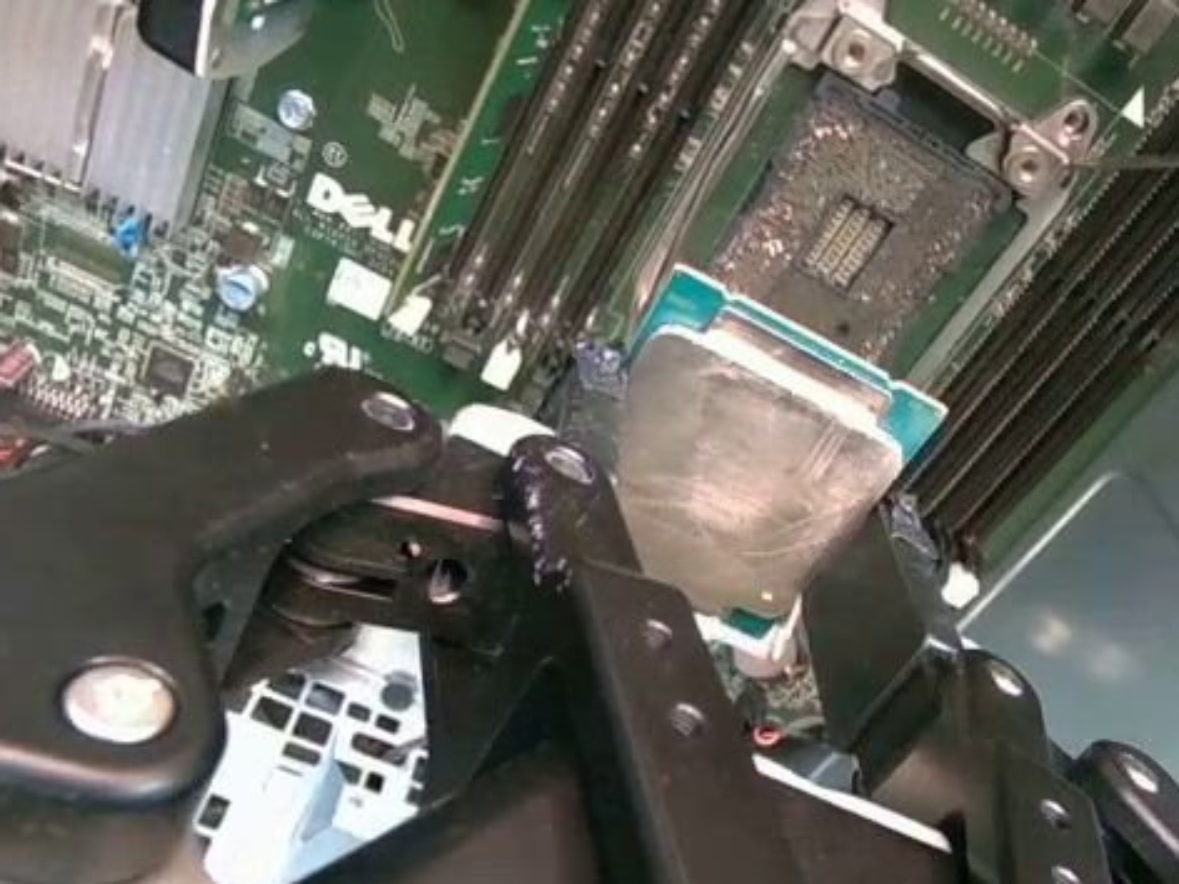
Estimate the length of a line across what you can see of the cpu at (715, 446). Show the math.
Physical size ~ 4.0 cm
Endpoints: (622, 393), (852, 525)
Apparent size = sqrt((852 - 622)**2 + (525 - 393)**2) = 265 px
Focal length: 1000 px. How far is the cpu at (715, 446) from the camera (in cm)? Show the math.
Distance from the camera = focal length * physical size / apparent size = 1000 * 4.0 / 265 = 15.1 cm
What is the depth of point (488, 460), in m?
0.116
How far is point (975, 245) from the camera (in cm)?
22.9
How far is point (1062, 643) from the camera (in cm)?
24.7
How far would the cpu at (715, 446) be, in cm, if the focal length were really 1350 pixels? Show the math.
Distance from the camera = focal length * physical size / apparent size = 1350 * 4.0 / 265 = 20.4 cm
